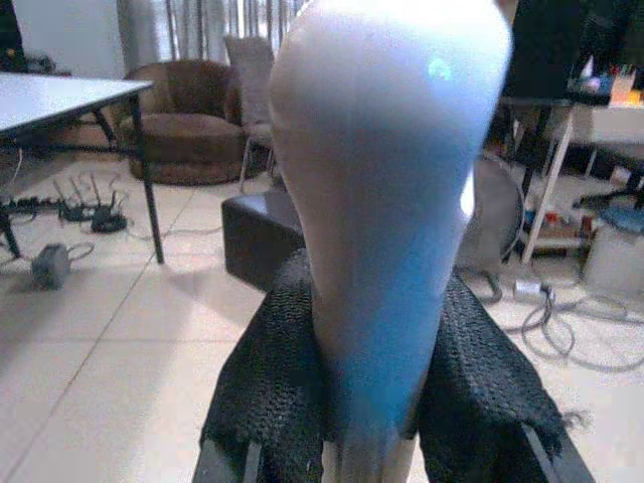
Give the depth of the point at x=294, y=327 relative to the camera. (Unit: m) Format: JSON

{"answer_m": 0.064}

If you measured straight from the point at x=535, y=308 to the point at x=294, y=327 with a ruler, what would you get? (Unit: m) Format: JSON

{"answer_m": 1.485}

Give me the depth of the point at x=77, y=417. (Unit: m) Format: JSON

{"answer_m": 0.923}

how far away is the point at x=569, y=375 from the camera in this shot
(Unit: m) Format: JSON

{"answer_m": 1.098}

For this photo, is the point at x=390, y=392 or the point at x=70, y=427 closer to the camera? Format: JSON

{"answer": "point at x=390, y=392"}

